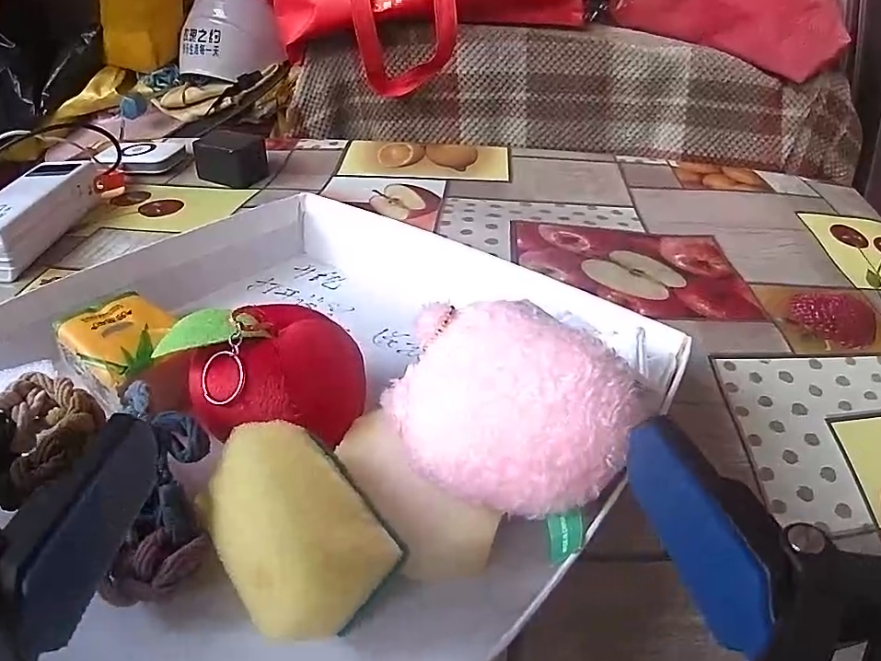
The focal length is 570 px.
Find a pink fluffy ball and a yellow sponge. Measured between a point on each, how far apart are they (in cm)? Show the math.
Pink fluffy ball: pixel (518, 409), depth: about 14.5 cm
Yellow sponge: pixel (304, 550), depth: about 13.0 cm
Gap across the image: about 6.6 cm
Depth gap = 14.5 - 13.0 = 1.5 cm
Total distance = sqrt(gap across the image^2 + depth gap^2) = sqrt(6.6^2 + 1.5^2) = 6.8 cm
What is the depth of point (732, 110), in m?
0.559
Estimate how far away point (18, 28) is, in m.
0.841
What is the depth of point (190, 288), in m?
0.310
